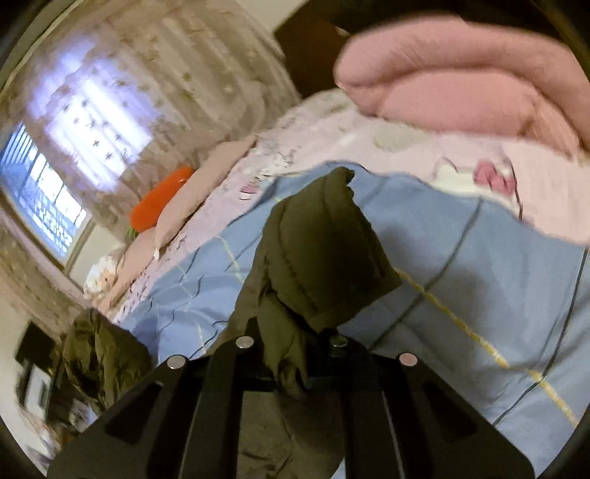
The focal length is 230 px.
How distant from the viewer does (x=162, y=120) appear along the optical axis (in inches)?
41.66

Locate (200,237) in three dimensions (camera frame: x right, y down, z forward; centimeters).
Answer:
(-28.7, -1.0, 67.7)

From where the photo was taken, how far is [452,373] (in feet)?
0.431

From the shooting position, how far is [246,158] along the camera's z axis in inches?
38.77

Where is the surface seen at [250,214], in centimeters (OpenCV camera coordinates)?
(-9.9, -6.3, 53.9)

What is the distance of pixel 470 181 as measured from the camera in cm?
22.9

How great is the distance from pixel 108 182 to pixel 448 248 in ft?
5.170

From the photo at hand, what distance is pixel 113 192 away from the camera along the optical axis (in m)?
1.063

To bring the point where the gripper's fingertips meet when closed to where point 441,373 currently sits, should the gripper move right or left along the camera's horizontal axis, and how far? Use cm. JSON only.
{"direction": "right", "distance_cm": 12.5}

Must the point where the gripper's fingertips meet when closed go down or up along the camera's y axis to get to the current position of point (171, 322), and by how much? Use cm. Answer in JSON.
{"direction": "down", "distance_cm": 15.2}

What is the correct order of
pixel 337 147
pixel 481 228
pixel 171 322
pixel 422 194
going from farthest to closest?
pixel 337 147, pixel 171 322, pixel 422 194, pixel 481 228

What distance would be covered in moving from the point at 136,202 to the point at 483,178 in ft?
5.124

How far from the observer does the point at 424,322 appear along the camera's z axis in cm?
17.8

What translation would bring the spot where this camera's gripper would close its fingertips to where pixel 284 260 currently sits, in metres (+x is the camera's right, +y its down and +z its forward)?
(-0.004, -0.029, -0.039)

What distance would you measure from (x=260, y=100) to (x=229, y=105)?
0.650 ft

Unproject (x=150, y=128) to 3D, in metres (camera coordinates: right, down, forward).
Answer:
(-0.845, -0.673, 1.040)

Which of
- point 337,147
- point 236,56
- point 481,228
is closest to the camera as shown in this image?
point 481,228

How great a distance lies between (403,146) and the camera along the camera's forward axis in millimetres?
363

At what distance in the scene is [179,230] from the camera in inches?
37.01

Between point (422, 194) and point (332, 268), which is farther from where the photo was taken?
point (422, 194)

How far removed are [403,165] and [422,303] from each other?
0.783 feet

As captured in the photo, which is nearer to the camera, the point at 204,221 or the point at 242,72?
the point at 204,221

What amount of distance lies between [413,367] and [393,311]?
159 millimetres

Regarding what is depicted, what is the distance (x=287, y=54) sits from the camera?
1.127 meters

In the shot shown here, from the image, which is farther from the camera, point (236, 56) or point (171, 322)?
point (236, 56)

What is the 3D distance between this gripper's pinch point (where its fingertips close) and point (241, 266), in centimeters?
29.5

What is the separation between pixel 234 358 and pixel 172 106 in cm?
147.1
